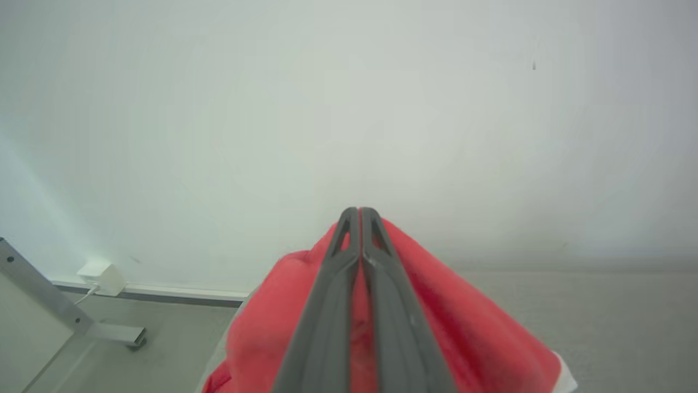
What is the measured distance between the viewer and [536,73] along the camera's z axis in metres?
0.359

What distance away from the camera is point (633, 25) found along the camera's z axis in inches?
12.59

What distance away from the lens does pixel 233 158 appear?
0.466 meters

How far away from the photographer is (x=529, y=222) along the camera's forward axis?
0.480m

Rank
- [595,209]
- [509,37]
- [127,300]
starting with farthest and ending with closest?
1. [127,300]
2. [595,209]
3. [509,37]

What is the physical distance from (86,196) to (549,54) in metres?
0.869

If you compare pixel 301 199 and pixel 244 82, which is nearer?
pixel 244 82

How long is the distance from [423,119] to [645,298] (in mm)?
379

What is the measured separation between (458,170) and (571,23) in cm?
23.3

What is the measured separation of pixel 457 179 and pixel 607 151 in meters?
0.228

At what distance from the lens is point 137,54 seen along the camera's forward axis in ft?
1.286

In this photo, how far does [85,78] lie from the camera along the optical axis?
41.6cm

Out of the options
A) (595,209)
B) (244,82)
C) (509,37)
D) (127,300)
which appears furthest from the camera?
(127,300)

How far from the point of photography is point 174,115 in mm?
437

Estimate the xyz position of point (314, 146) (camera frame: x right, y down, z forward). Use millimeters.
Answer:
(-59, -101, 441)

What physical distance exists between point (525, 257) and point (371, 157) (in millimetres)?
367

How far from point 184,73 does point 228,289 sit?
1.583 ft

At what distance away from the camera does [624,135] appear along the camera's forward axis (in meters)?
0.389

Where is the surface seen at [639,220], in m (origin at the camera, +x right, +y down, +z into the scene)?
(0.518, 0.023, 0.459)

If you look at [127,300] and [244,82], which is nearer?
[244,82]

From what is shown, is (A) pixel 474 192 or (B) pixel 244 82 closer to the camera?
(B) pixel 244 82

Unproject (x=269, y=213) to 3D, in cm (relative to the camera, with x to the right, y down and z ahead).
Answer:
(-15.8, 1.0, 51.9)

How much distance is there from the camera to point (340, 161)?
450mm
